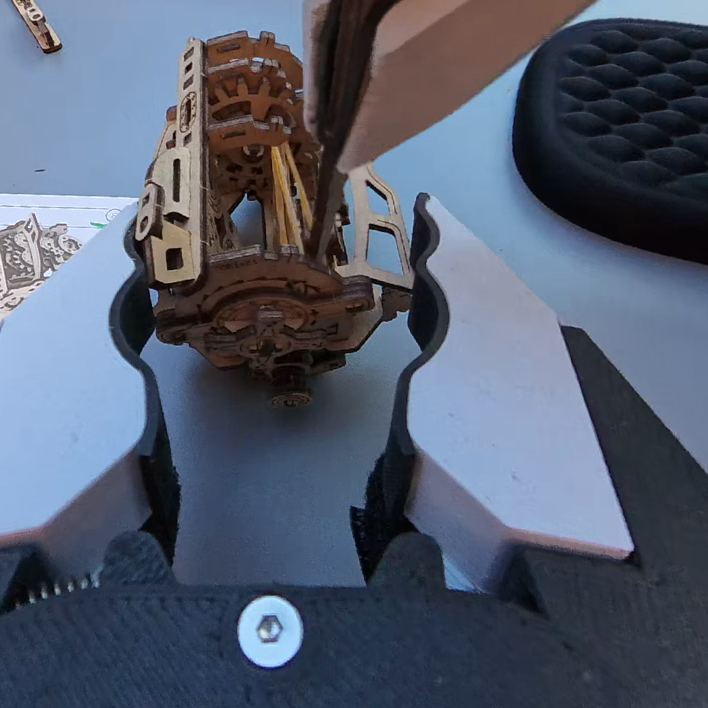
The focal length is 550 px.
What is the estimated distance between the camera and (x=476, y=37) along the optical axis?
62 mm

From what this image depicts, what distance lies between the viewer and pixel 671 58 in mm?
237

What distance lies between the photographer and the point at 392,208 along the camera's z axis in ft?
0.46

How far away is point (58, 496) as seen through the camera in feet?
0.22

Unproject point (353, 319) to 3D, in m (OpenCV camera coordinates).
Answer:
(-0.001, -0.011, 0.138)

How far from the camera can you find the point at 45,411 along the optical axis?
0.07 meters

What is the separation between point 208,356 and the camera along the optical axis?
0.473 feet

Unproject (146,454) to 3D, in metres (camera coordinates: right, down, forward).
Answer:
(-0.028, 0.012, 0.072)

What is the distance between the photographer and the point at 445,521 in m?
0.07

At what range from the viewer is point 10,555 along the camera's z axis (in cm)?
6.1

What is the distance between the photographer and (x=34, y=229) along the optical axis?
197mm
